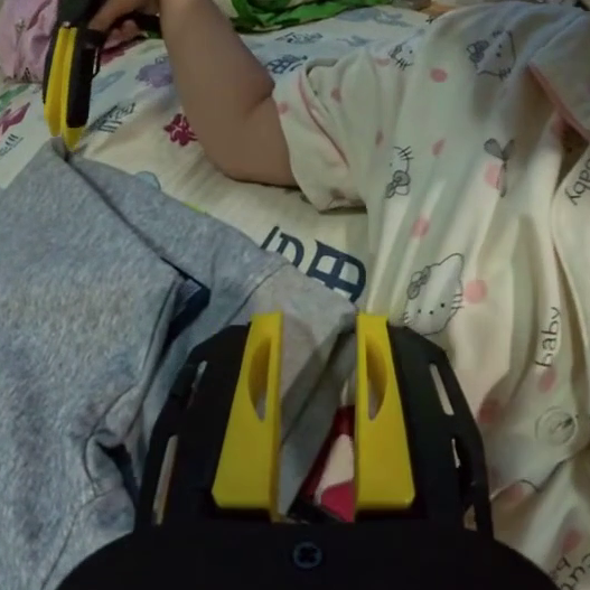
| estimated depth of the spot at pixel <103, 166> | 40cm |
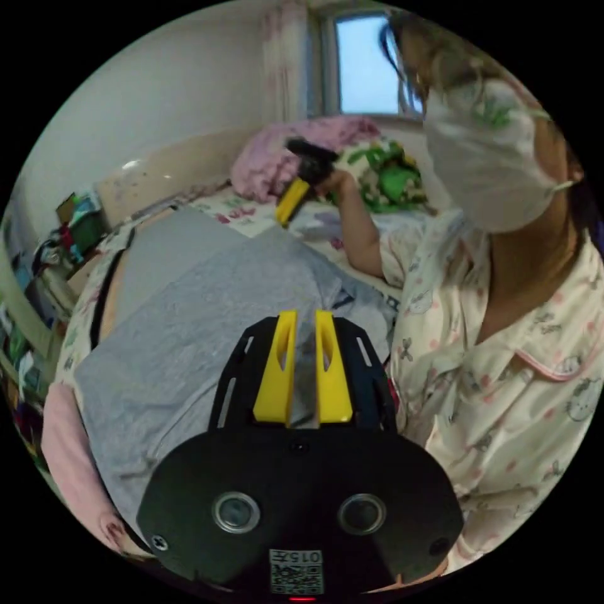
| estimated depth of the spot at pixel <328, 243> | 62cm |
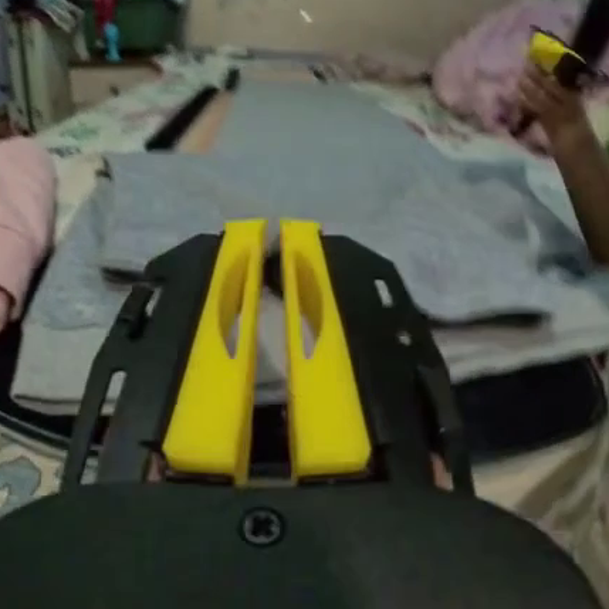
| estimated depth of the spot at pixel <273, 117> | 112cm |
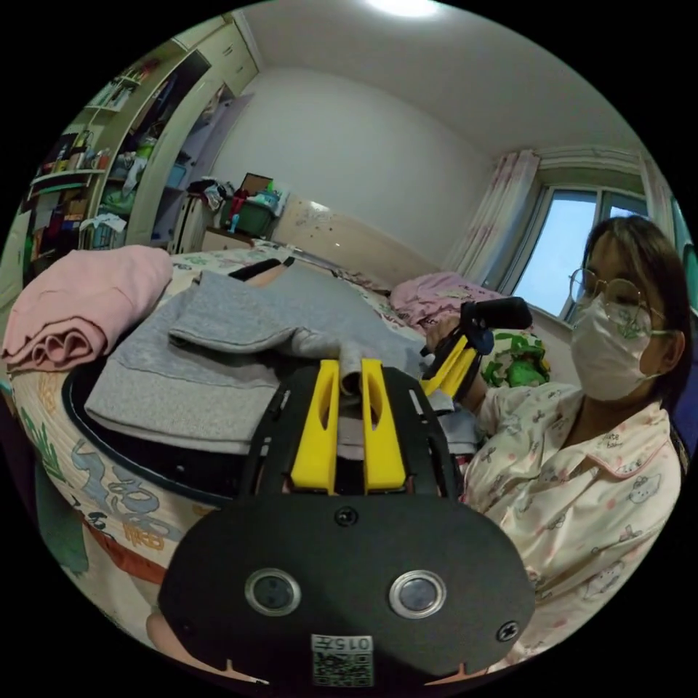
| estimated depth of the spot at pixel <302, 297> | 81cm |
